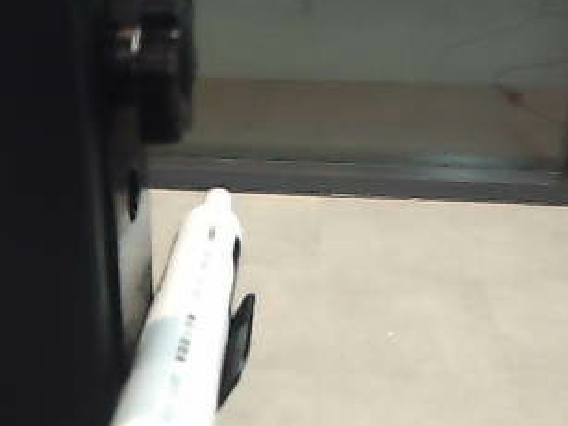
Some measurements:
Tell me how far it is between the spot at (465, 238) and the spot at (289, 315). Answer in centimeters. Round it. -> 47
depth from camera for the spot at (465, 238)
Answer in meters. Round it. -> 1.80
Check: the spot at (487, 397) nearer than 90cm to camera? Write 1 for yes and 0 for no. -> 0
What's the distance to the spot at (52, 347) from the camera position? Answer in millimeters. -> 125
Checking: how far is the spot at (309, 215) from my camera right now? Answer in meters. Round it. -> 1.85
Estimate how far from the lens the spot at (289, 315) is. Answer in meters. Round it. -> 1.54
